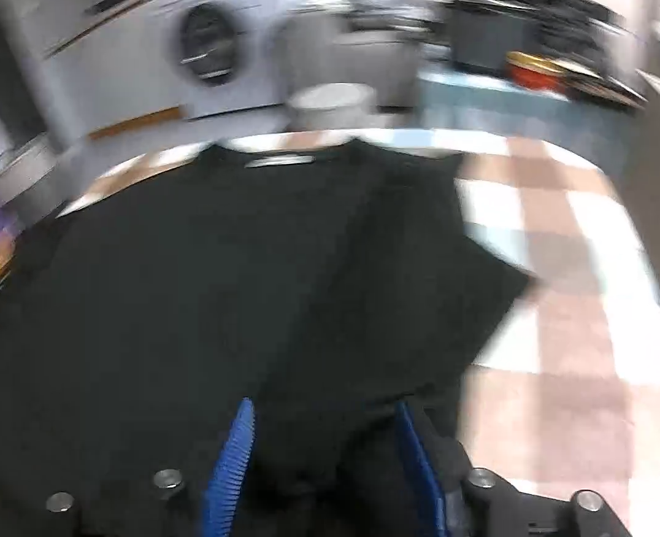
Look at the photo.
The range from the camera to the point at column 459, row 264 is 0.240 metres.
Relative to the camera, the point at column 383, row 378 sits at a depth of 0.185 metres.
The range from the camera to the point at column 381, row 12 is 1.400 metres.
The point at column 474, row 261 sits 0.241 metres from the camera.
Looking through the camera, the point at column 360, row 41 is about 1.438 metres away.
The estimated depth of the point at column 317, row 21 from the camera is 1.446 metres.
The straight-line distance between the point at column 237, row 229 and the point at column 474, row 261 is 0.190 metres.
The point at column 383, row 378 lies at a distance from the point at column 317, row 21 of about 1.743 metres.
